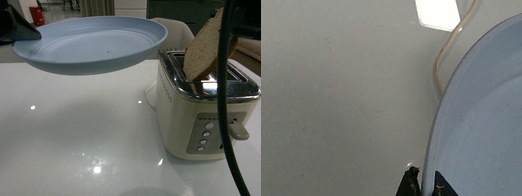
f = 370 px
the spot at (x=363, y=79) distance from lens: 440 millimeters
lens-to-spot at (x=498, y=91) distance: 144 millimeters
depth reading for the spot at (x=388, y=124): 422 millimeters
